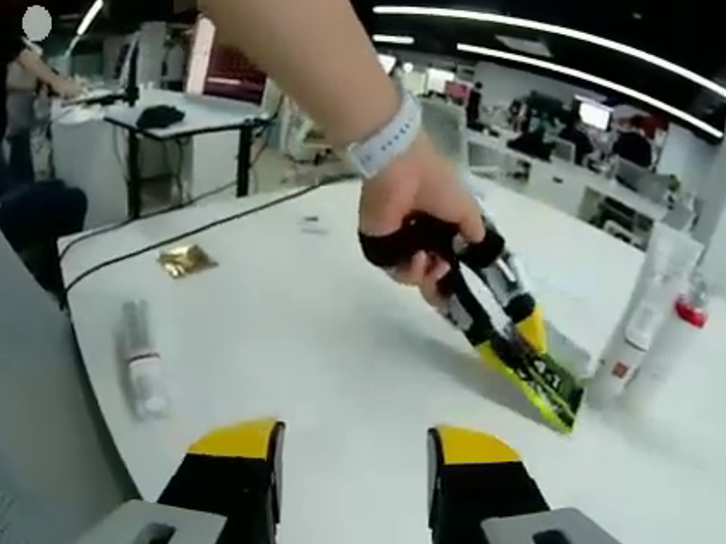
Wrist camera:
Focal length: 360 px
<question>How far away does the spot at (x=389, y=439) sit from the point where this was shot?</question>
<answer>It's roughly 10 inches from the lens.</answer>
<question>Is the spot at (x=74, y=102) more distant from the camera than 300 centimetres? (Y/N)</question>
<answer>N</answer>
